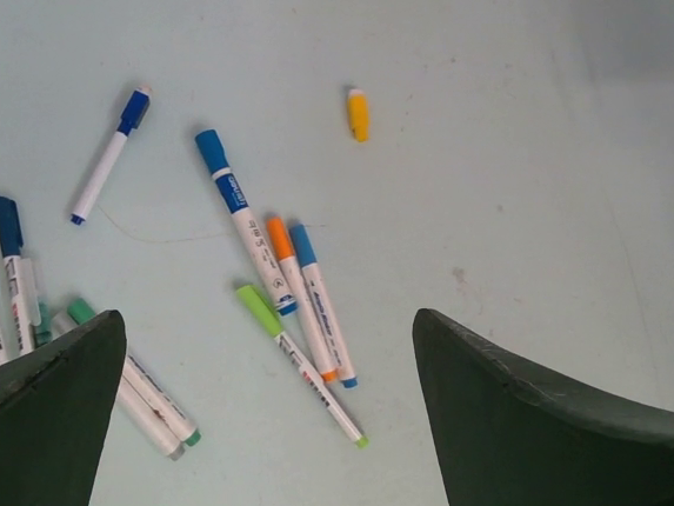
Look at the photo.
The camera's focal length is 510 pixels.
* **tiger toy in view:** No.
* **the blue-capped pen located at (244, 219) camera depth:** 35.3 centimetres.
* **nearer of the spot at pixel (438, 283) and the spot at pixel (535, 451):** The spot at pixel (535, 451).
